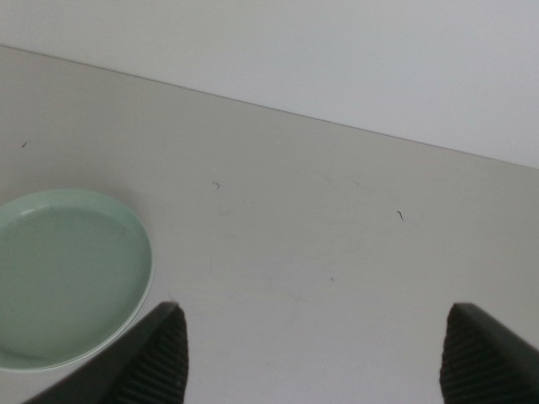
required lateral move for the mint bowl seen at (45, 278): left
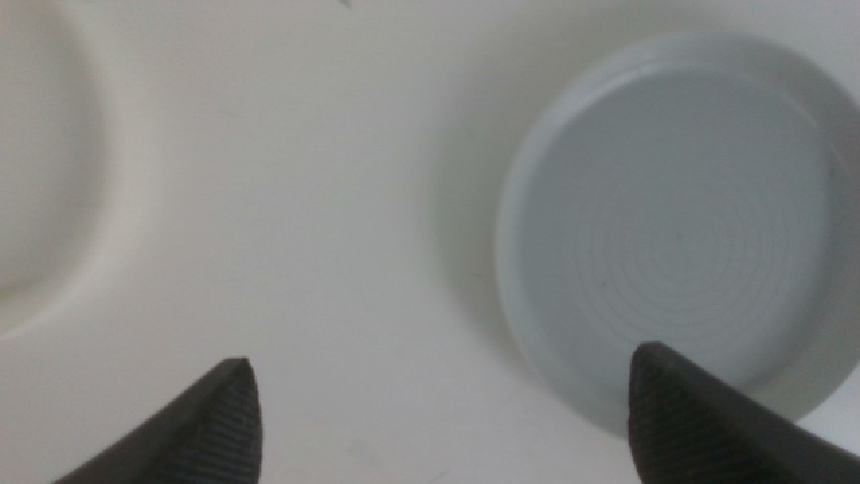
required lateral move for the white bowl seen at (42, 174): left
